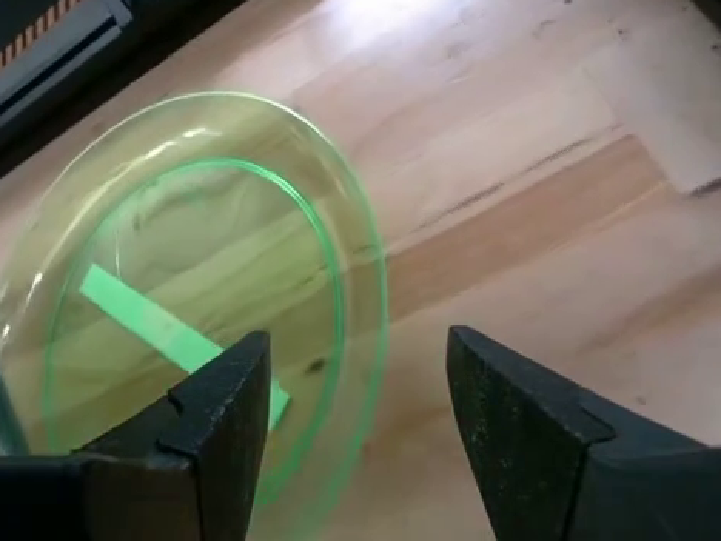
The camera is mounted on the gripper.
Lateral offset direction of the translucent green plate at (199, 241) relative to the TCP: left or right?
left

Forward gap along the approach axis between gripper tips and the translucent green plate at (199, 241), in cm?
6.8 centimeters

